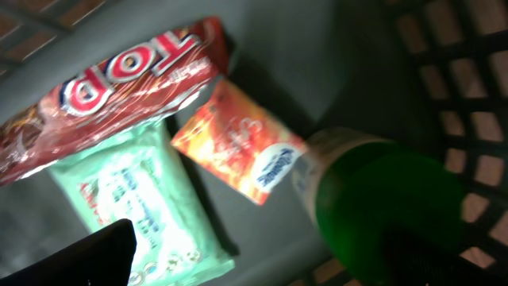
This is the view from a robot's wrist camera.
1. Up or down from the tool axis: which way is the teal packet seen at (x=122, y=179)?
In gripper coordinates, pointing straight at the teal packet seen at (x=122, y=179) requires the gripper to move down.
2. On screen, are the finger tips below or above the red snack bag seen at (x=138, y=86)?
In the picture, the finger tips are below the red snack bag seen at (x=138, y=86).
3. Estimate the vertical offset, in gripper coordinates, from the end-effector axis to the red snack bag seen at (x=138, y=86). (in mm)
The up/down move of the end effector in its own frame that lines it up with the red snack bag seen at (x=138, y=86) is 35mm up.
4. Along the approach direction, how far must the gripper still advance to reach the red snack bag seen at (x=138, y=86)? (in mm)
About 81mm.
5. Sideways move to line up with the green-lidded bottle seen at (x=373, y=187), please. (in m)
Roughly 0.054m right for the green-lidded bottle seen at (x=373, y=187).
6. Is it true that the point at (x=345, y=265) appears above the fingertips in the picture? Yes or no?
No.
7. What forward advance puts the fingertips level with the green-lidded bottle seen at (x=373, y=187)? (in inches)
Close to 1.0in.
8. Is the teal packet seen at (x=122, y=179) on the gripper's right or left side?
Looks like left.
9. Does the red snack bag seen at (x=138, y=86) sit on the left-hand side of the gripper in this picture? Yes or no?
yes
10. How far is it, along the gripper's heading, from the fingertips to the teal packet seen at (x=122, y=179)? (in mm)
72mm along the approach axis.
